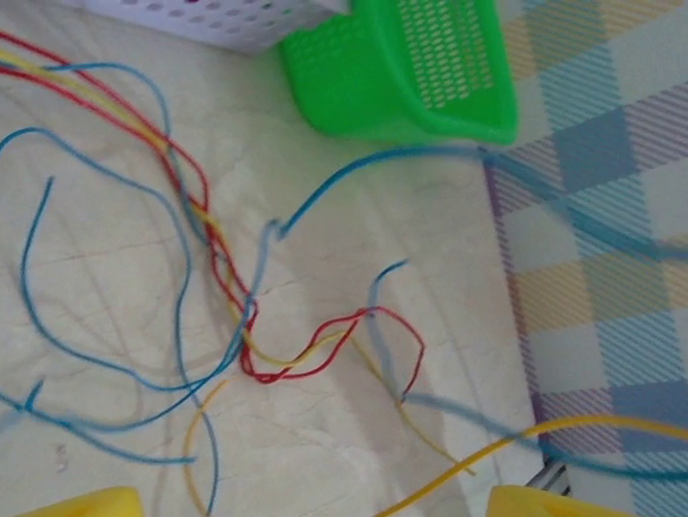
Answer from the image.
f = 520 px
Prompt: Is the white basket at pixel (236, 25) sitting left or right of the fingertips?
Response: left

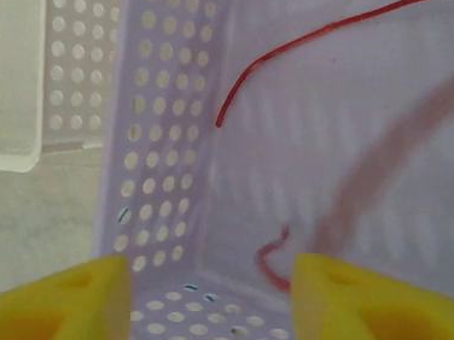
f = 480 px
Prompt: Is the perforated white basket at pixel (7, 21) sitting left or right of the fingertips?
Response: left

